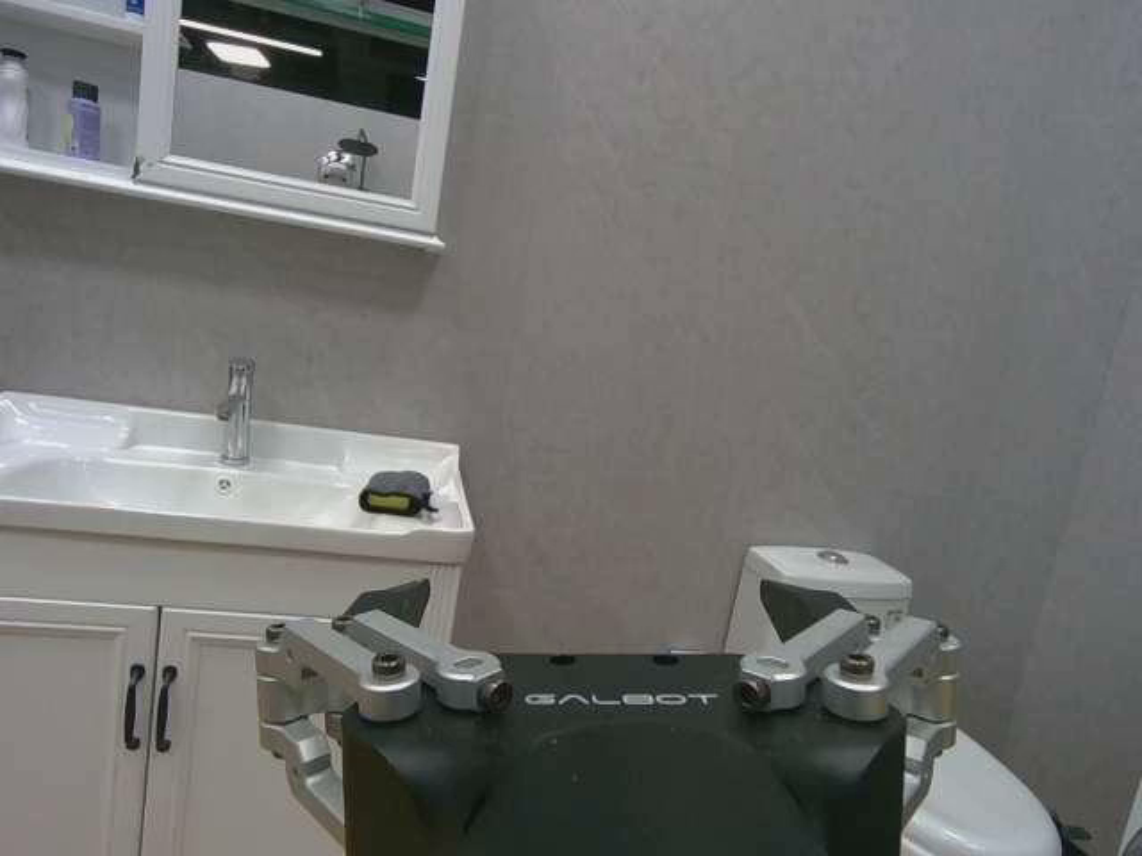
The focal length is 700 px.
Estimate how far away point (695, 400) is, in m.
1.483
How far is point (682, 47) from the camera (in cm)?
133.7
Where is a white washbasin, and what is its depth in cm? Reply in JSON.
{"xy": [107, 514], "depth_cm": 85.0}
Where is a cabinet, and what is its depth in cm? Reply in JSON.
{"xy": [306, 188], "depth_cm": 114.8}
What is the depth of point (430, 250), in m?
1.217
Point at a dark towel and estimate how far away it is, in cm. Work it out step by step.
Pixel: (397, 494)
Endpoints: (361, 493), (430, 493)
Apparent size = 430 − 361 = 69 px
Physical size ≈ 11.0 cm
Depth = focal length × physical size / apparent size = 700 × 11.0 / 69 = 111.6 cm
